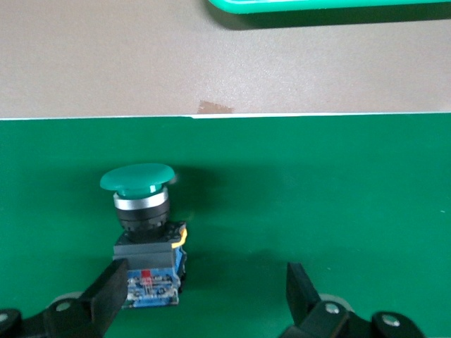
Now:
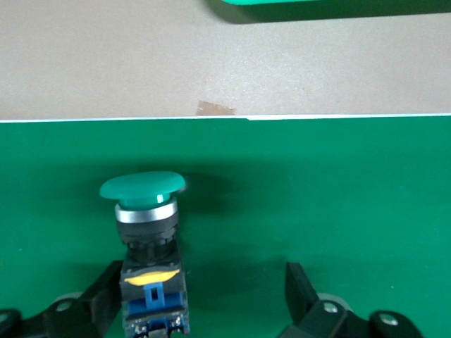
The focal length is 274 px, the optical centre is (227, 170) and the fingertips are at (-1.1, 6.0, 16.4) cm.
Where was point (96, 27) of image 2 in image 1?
[105, 32]
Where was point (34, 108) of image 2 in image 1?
[47, 107]
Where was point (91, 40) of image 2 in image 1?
[101, 44]
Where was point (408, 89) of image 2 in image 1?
[392, 89]
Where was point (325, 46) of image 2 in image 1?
[316, 51]
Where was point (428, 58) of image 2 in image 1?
[411, 62]
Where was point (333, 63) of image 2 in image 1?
[323, 66]
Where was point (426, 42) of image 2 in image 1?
[408, 47]
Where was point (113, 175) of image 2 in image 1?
[112, 168]
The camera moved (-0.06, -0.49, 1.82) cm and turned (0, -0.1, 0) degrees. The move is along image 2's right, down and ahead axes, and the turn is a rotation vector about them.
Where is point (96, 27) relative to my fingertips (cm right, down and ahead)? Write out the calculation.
In image 1: (105, 32)
Lens distortion: small
Without the rotation = (105, 32) rotated by (0, 0.1, 0) degrees = (106, 32)
Shift in x = 106 - 96 = 10 px
Pixels from centre = 106 - 227 = -121 px
Depth = (focal length * move right - pixels from centre * move ahead) / shift = (274 * (-0.06) - (-121) * 1.82) / 10 = (-16.44 - (-220.22)) / 10 = 203.78 / 10 = 20.4 cm
Right of the camera ~ -9.9 cm
Down from the camera ~ -10.8 cm
Offset = (right, down, depth) - fingertips = (-9.9, -10.8, 20.4) - (-1.1, 6.0, 16.4) = (-8.8, -16.8, 4.0) cm
Between the fingers? no
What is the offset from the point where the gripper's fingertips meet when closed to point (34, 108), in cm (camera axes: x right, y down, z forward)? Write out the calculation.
In image 1: (47, 107)
Lens distortion: small
Without the rotation = (47, 107) rotated by (0, 0.1, 0) degrees = (48, 107)
Shift in x = 48 - 34 = 14 px
Pixels from centre = 48 - 227 = -179 px
Depth = (focal length * move right - pixels from centre * move ahead) / shift = (274 * (-0.06) - (-179) * 1.82) / 14 = (-16.44 - (-325.78)) / 14 = 309.34 / 14 = 22.1 cm
Right of the camera ~ -15.8 cm
Down from the camera ~ -5.1 cm
Offset = (right, down, depth) - fingertips = (-15.8, -5.1, 22.1) - (-1.1, 6.0, 16.4) = (-14.7, -11.1, 5.7) cm
Between the fingers? no
